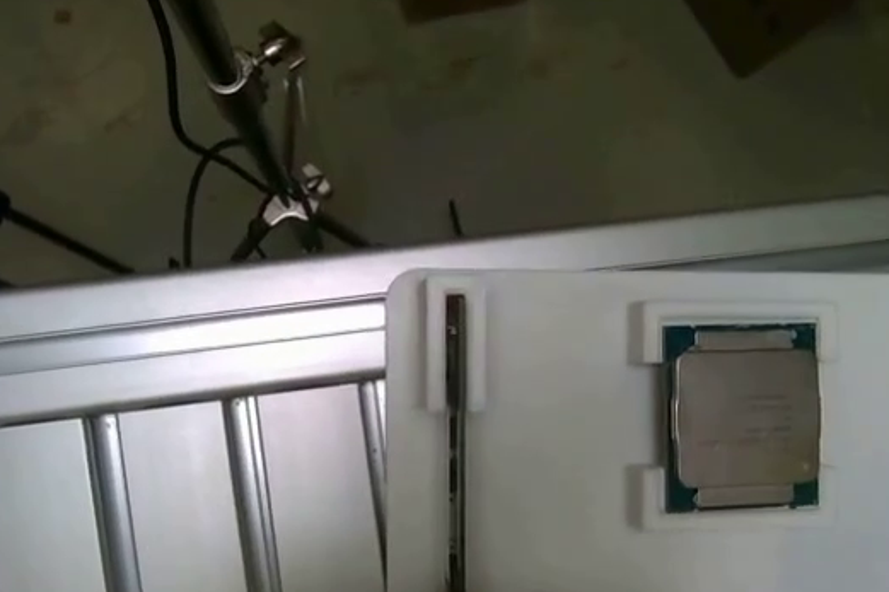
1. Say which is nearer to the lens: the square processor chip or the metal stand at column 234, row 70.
the square processor chip
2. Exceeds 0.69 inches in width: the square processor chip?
yep
